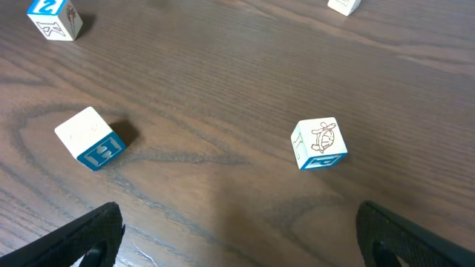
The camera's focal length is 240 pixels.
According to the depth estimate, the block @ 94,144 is 6.6 inches from the camera.
